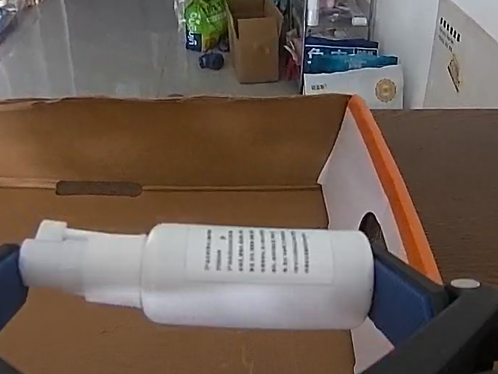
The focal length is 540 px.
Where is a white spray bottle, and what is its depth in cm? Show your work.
Pixel: (227, 283)
Edges: (194, 326), (198, 224)
Span in the image = √((198 − 194)² + (326 − 224)²) = 102 px
Physical span ≈ 2.5 cm
Distance from the camera = focal length × physical span / span in the image = 540 × 2.5 / 102 = 13.2 cm
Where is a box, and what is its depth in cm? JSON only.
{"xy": [117, 137], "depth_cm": 33.9}
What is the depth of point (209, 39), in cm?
238.8
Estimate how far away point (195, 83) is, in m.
2.22
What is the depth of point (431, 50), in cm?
133.9
